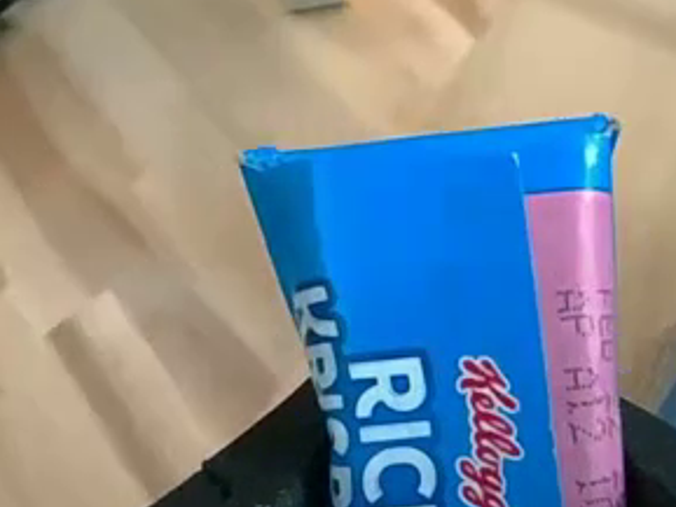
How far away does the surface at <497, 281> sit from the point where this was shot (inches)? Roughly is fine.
~3 in
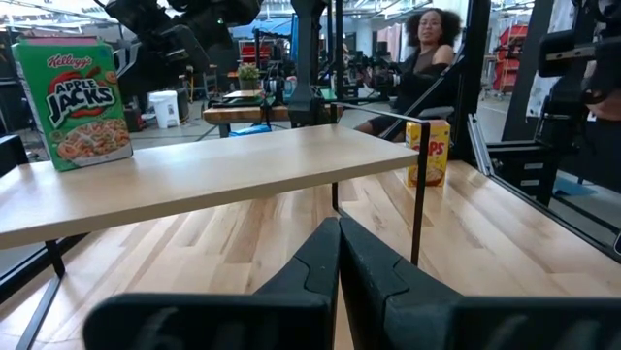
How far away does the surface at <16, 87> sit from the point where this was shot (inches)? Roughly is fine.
~142 in
